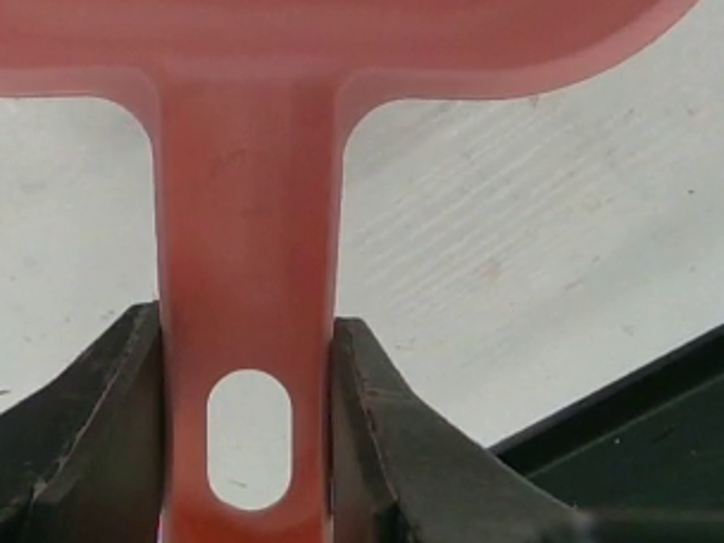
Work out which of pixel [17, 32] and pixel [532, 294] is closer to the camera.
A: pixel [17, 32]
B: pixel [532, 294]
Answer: A
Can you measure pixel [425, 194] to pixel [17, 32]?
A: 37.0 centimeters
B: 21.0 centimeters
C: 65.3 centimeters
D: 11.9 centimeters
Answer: D
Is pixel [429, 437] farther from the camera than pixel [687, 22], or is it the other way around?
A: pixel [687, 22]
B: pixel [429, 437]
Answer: A
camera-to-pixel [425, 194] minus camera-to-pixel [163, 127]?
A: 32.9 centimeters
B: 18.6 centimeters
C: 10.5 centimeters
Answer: C
